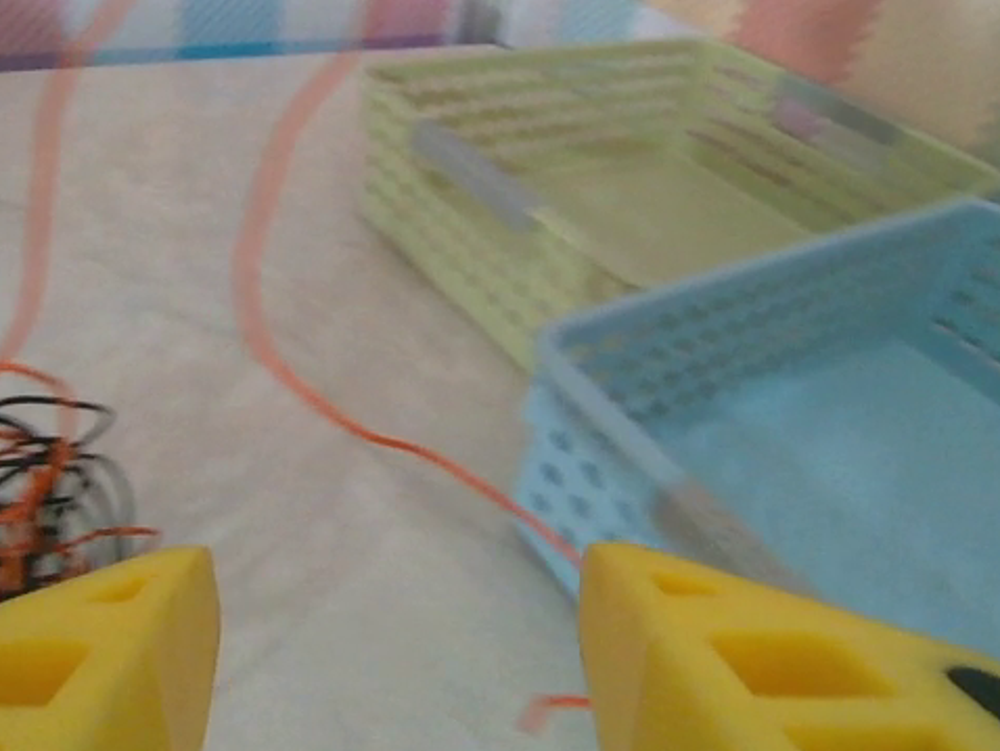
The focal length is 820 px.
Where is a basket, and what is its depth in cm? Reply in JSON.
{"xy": [578, 139], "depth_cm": 53.2}
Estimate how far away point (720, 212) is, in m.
0.520
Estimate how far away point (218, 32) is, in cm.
66.6
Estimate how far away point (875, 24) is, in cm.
48.9
